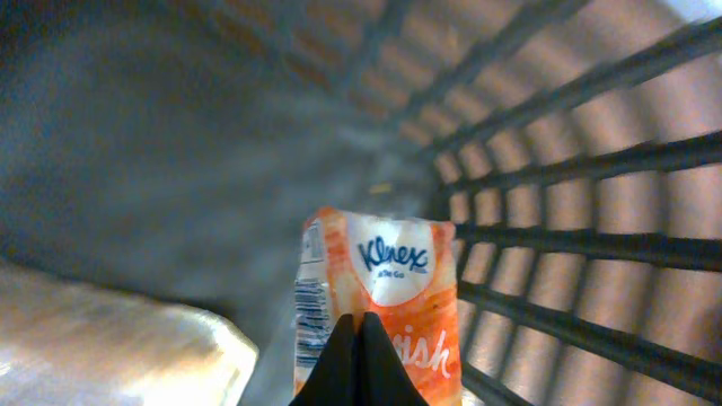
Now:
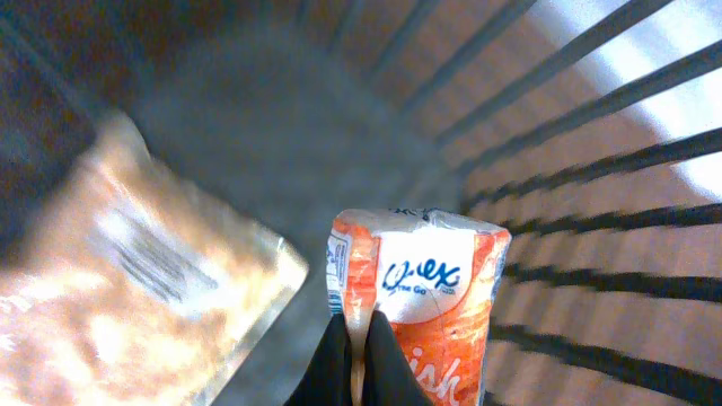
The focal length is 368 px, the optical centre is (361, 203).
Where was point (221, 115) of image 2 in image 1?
[82, 173]
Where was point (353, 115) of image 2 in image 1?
[267, 118]
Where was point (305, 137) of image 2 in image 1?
[208, 167]
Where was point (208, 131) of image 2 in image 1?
[70, 201]
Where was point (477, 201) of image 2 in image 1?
[451, 192]
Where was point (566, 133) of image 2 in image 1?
[558, 115]
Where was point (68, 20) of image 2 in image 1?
out of view
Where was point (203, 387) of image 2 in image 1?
out of view
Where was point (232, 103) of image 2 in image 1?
[92, 151]
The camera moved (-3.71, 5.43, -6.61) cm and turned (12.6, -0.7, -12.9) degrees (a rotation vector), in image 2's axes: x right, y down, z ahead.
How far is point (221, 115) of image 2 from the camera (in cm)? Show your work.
Same point in image 1: (82, 173)
Lens distortion: small
Corrected for the turn = (82, 173) rotated by (-12.6, 0.7, 12.9) degrees = (97, 193)
Parallax in x = 97 - 221 = -124 px
Pixels from centre = 97 - 361 = -264 px
Depth = (focal length * move right - pixels from centre * move ahead) / parallax = (368 * (-3.71) - (-264) * (-6.61)) / (-124) = (-1365.28 - 1745.04) / (-124) = -3110.32 / (-124) = 25.1 cm
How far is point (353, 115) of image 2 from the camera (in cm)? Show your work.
Same point in image 1: (267, 118)
Lens distortion: small
Corrected for the turn = (267, 118) rotated by (-12.6, 0.7, 12.9) degrees = (286, 182)
Parallax in x = 286 - 353 = -67 px
Pixels from centre = 286 - 361 = -75 px
Depth = (focal length * move right - pixels from centre * move ahead) / parallax = (368 * (-3.71) - (-75) * (-6.61)) / (-67) = (-1365.28 - 495.75) / (-67) = -1861.03 / (-67) = 27.8 cm
